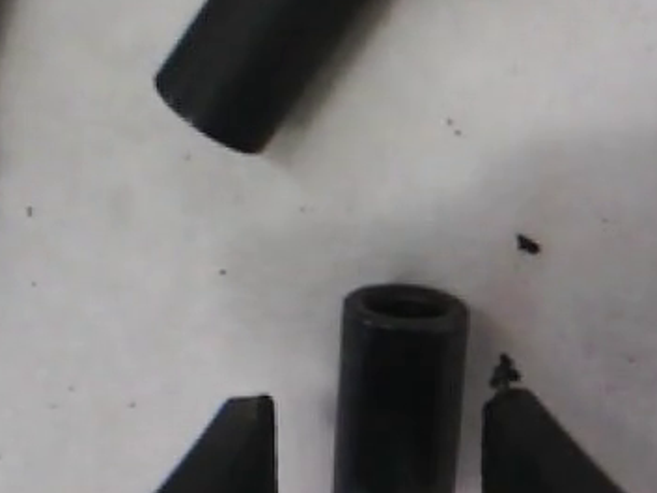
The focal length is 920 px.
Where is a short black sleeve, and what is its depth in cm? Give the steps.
Location: (398, 441)
Endpoints: (336, 416), (459, 424)
Size in the image = sqrt((459 - 336)**2 + (424 - 416)**2) = 123 px
True size ~ 1.7 cm
Distance = focal length * true size / size in the image = 920 * 1.7 / 123 = 12.7 cm
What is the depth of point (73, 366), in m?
0.147
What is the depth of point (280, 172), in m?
0.138
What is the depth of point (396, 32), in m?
0.132
